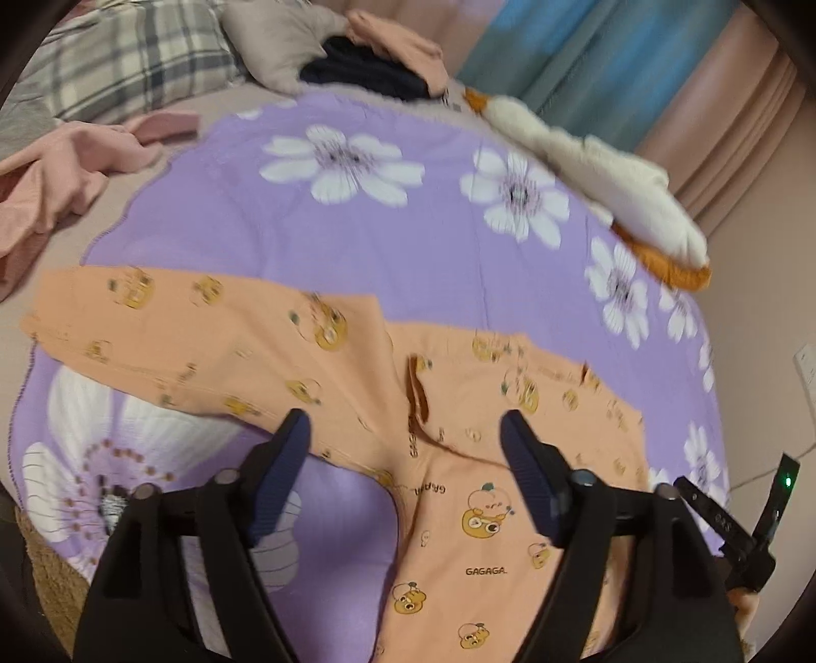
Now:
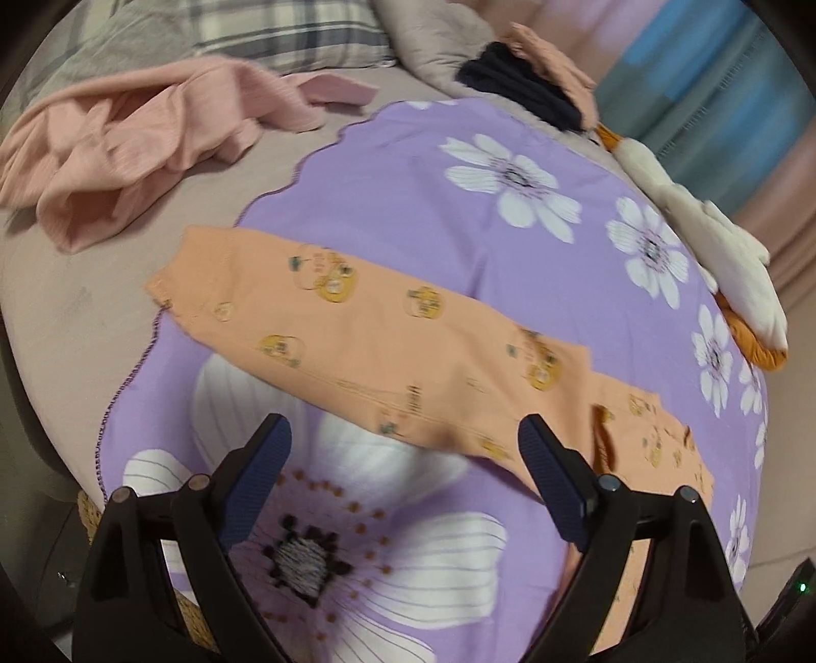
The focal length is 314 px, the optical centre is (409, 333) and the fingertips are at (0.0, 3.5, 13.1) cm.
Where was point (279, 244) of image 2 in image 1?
[102, 272]
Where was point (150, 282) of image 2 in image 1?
[22, 323]
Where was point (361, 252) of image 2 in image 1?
[163, 262]
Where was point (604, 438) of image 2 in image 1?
[418, 389]
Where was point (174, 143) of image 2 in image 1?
[36, 211]
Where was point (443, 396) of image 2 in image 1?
[213, 368]
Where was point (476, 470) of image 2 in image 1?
[247, 432]
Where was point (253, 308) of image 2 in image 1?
[83, 325]
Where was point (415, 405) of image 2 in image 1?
[184, 378]
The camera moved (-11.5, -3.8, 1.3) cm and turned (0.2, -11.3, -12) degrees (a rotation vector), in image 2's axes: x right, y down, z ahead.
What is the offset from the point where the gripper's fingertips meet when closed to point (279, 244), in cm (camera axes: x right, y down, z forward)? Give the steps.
Match in image 1: (102, 272)
Lens distortion: too large to triangulate
Depth ≈ 19.4 cm
Right of the camera ≈ -8.8 cm
Down from the camera ≈ -6.0 cm
From the fingertips = (right, down, depth) − fingertips = (-8.8, -6.0, 19.4) − (0.0, 3.5, 13.1) = (-8.8, -9.5, 6.3) cm
Between the fingers? no
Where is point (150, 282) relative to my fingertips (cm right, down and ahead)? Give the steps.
Match in image 1: (22, 323)
Lens distortion: too large to triangulate
Depth ≈ 14.2 cm
Right of the camera ≈ -15.9 cm
Down from the camera ≈ -3.1 cm
From the fingertips = (right, down, depth) − fingertips = (-15.9, -3.1, 14.2) − (0.0, 3.5, 13.1) = (-15.9, -6.6, 1.1) cm
Between the fingers? no
